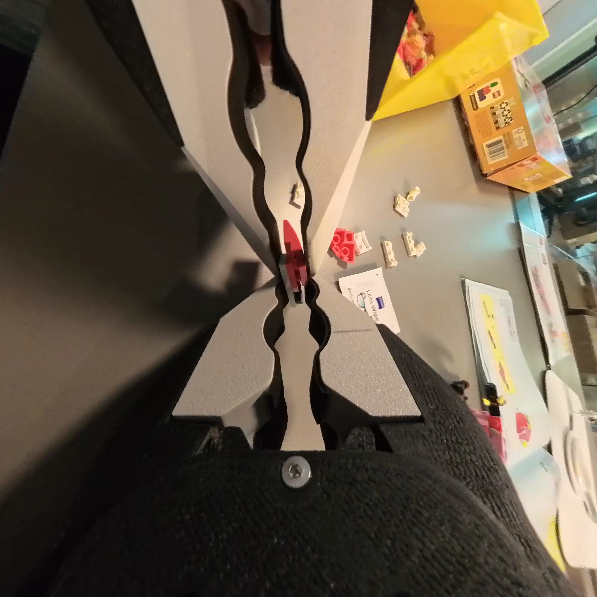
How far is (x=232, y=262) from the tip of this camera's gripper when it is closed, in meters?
0.039

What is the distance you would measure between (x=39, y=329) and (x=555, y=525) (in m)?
0.509

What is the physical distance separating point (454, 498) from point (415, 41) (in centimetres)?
45.3

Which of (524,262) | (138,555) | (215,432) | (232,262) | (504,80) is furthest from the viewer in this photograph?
(524,262)

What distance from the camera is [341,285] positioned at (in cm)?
17.8

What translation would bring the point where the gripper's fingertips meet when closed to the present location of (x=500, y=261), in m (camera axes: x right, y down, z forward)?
(0.290, -0.039, 0.206)

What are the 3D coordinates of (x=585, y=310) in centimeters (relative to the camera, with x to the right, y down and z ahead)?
(244.2, 10.2, 213.5)

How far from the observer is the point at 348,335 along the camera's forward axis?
90mm

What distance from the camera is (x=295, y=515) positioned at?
44 mm

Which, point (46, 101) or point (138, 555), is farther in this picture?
point (46, 101)

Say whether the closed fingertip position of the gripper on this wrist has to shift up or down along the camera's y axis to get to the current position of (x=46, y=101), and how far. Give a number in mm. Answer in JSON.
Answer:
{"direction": "up", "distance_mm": 71}

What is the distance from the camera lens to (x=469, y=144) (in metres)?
0.378

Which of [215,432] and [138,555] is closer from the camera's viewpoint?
[138,555]

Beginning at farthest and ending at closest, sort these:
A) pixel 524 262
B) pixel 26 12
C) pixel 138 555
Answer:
pixel 26 12, pixel 524 262, pixel 138 555

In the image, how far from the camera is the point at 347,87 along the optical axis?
0.077 metres

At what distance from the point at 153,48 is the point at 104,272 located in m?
0.081

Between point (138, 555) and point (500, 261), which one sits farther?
point (500, 261)

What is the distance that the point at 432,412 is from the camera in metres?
0.065

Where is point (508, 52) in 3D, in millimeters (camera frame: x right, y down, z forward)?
(228, -267, 272)

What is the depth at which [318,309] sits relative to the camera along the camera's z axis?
103 millimetres

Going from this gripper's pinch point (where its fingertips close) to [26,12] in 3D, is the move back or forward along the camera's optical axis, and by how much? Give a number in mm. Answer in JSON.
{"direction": "forward", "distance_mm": 532}

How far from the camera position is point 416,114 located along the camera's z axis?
30.1 centimetres

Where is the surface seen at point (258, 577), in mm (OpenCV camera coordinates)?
(-6, 42, 38)

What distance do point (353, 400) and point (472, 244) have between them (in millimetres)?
338

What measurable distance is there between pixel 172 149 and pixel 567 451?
555 millimetres

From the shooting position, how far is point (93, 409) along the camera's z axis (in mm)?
97

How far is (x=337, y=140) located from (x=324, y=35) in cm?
2.6
